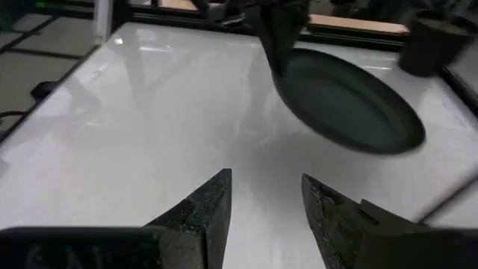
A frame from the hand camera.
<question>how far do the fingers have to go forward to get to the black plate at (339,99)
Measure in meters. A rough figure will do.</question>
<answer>0.20 meters</answer>
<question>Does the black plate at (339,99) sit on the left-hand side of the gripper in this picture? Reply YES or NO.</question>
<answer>NO</answer>
